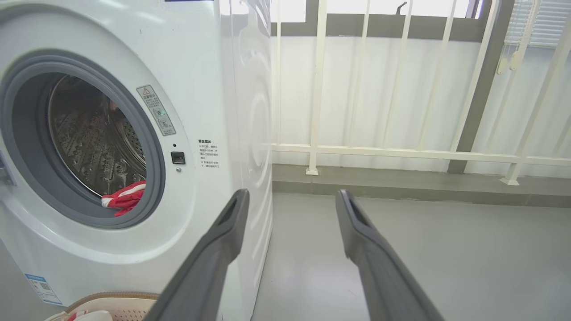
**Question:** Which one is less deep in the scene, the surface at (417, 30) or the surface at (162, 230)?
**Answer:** the surface at (162, 230)

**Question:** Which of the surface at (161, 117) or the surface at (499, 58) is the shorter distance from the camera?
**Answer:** the surface at (161, 117)

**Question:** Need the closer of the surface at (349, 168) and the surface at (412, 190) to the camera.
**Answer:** the surface at (412, 190)

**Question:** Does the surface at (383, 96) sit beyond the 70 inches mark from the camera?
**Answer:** nope

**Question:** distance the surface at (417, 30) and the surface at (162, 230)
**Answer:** 55.9 inches

